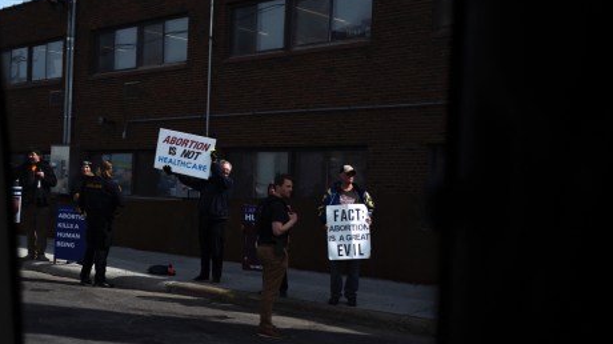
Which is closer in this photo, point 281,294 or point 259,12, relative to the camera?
point 281,294

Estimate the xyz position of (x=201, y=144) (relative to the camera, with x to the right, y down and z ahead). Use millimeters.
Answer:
(-1835, -479, 12740)

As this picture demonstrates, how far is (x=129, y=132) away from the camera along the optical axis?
1734cm

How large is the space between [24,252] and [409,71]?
27.8 ft

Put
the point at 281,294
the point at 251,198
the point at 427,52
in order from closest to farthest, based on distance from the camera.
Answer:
1. the point at 281,294
2. the point at 427,52
3. the point at 251,198

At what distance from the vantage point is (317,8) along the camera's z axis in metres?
14.1

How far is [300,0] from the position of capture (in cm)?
1441

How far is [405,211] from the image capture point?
1237 cm

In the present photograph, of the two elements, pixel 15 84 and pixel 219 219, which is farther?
pixel 15 84

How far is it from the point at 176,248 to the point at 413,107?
6557mm

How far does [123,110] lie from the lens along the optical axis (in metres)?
17.5

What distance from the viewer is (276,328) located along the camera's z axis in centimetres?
799

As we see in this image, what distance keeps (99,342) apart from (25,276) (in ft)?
17.9

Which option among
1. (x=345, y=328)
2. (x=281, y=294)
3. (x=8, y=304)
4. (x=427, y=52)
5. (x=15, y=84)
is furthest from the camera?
(x=15, y=84)

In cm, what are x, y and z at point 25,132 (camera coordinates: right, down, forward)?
(-784, -110, 2032)

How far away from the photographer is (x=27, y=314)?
26.2 ft

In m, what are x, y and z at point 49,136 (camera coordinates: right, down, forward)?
(-6.89, -0.95, 19.53)

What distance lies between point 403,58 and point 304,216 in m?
3.50

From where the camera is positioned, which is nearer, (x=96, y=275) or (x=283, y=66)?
(x=96, y=275)

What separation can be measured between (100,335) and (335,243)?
12.6 ft

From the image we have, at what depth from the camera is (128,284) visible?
36.9 ft

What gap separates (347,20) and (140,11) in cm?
609

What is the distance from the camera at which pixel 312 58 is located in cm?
1392
